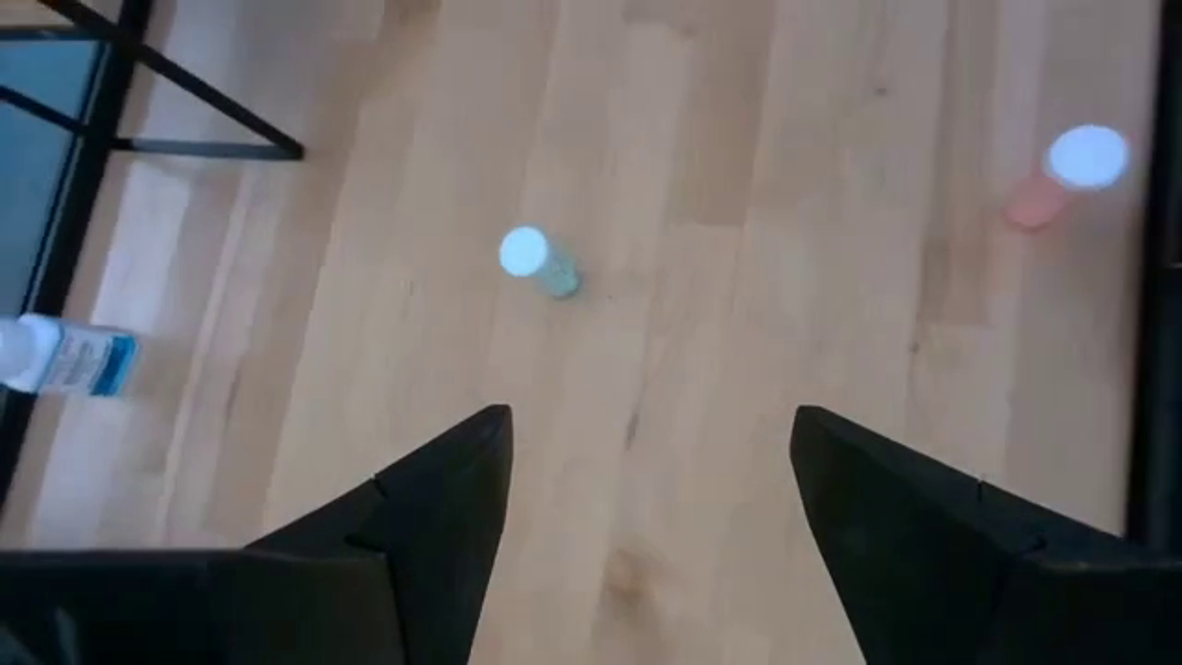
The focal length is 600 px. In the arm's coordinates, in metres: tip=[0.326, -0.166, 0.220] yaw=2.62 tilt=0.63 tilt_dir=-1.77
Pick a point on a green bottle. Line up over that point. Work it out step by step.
Green bottle: at (538, 263)
Where the gripper would land: (712, 471)
Gap right in the picture ≈ -0.079 m
Gap up in the picture ≈ 0.103 m
Picture right, in the arm's axes = (cos(yaw), sin(yaw)) = (cos(2.62), sin(2.62)) = (-0.867, 0.498)
Picture up, in the arm's axes = (-sin(yaw), cos(yaw)) = (-0.498, -0.867)
Move = gap right × picture right + gap up × picture up = -0.079 × (-0.867, 0.498) + 0.103 × (-0.498, -0.867) = (0.017, -0.129) m
New position = tip + move = (0.326, -0.166) + (0.017, -0.129) = (0.343, -0.295) m
Distance to move = √(0.017² + (-0.129)²) = 0.130 m
Already lined up (within 0.02 m)? 0.130 ≥ 0.02, so no
